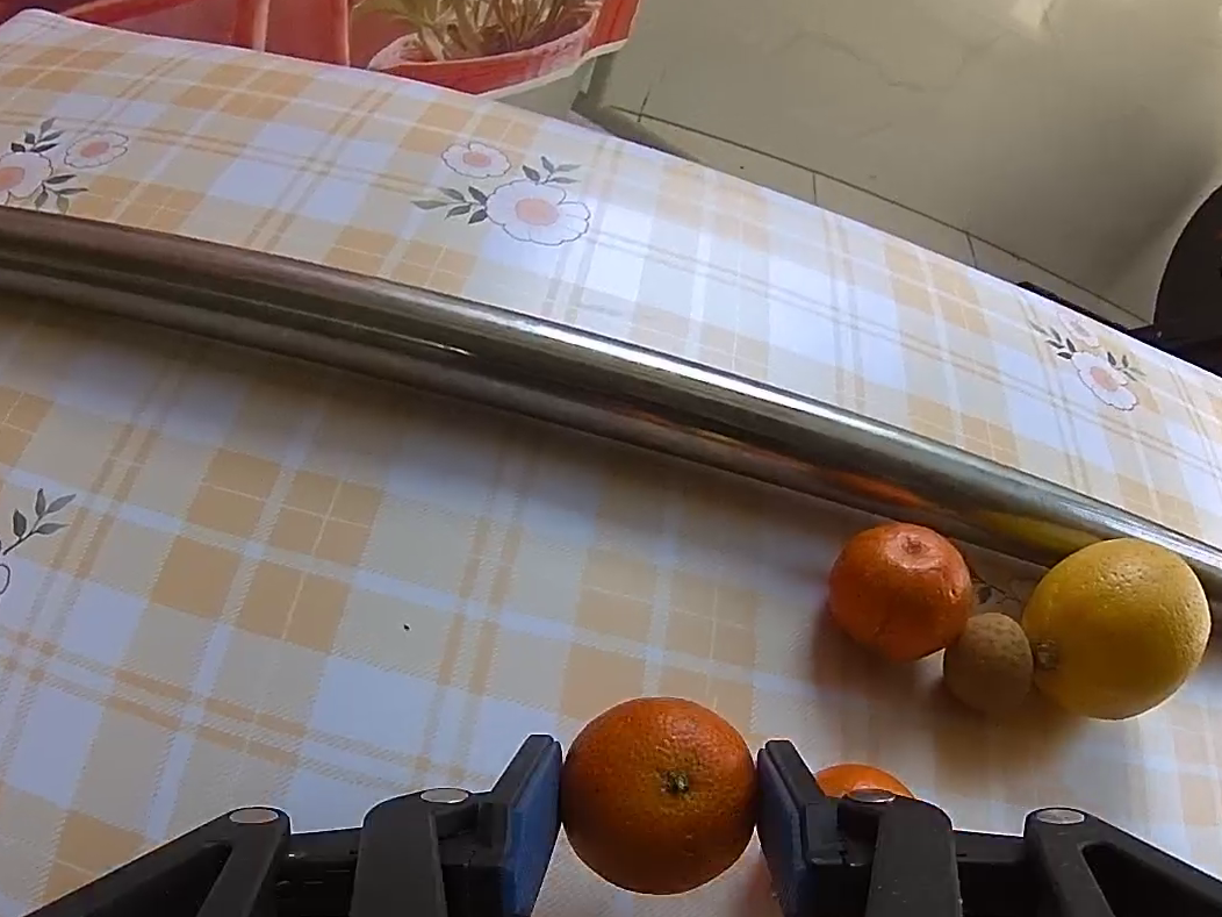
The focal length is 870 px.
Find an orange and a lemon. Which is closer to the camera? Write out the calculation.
Orange: pixel (660, 775), depth ≈ 13.4 cm
Lemon: pixel (1119, 624), depth ≈ 22.0 cm
Depths: 13.4 < 22.0
Answer: orange
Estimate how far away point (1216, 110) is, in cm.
109.4
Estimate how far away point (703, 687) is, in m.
0.222
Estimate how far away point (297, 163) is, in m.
0.287
